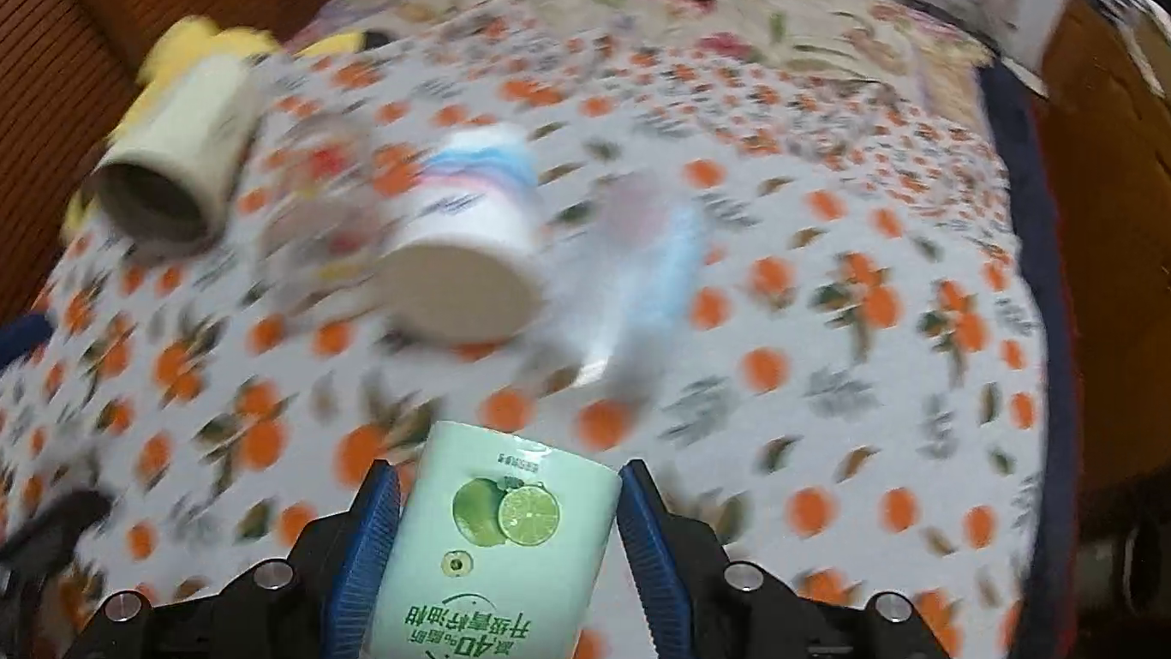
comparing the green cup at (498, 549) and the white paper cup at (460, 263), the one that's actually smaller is the green cup.
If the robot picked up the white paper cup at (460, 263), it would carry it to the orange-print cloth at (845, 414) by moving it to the right in the frame.
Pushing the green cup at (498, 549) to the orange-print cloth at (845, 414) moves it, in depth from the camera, farther
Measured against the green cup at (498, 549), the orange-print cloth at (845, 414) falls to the right in the image.
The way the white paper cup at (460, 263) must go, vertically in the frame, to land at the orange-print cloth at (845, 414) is down.
